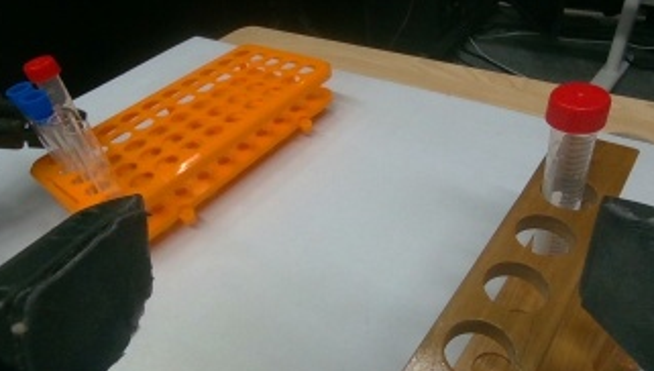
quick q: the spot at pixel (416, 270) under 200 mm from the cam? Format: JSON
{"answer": false}
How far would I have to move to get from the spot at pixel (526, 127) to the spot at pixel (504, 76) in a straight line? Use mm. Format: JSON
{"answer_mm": 129}
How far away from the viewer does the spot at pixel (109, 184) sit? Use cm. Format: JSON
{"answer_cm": 29.2}
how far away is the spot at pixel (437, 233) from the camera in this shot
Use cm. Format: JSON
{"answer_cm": 29.7}
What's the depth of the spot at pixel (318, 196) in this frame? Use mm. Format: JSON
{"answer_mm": 341}
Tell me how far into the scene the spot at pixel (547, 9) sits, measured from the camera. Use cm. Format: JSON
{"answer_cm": 153.3}
